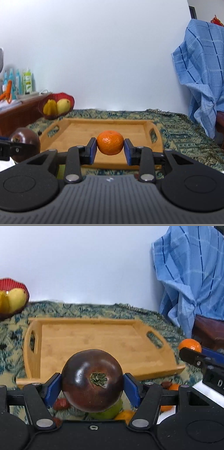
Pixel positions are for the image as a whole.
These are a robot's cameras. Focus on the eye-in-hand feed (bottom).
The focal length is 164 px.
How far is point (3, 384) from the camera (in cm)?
27.9
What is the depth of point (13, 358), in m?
0.345
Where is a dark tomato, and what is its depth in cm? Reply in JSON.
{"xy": [92, 380], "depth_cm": 12.8}
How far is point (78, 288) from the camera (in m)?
0.816
